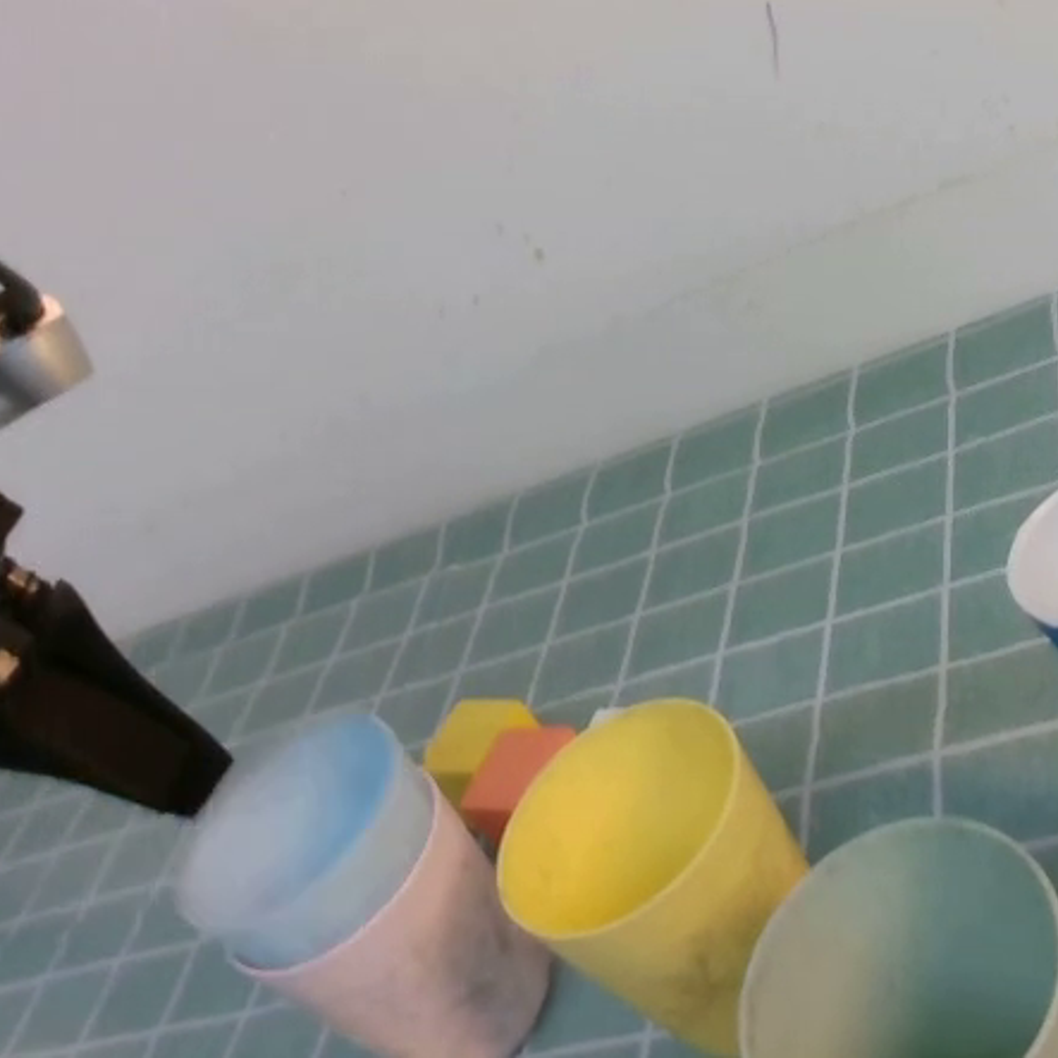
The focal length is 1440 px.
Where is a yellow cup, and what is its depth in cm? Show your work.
Pixel: (648, 856)
Opposite edges: (593, 978), (744, 755)
Size in the image = √((744 - 593)² + (978 - 755)²) = 269 px
Actual size ≈ 7.5 cm
Distance from the camera = focal length · actual size / size in the image = 1440 · 7.5 / 269 = 40.1 cm
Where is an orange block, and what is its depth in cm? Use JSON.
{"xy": [521, 748], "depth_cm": 53.3}
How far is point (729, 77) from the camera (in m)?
0.571
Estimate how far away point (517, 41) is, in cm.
57.0
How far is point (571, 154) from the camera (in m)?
0.600
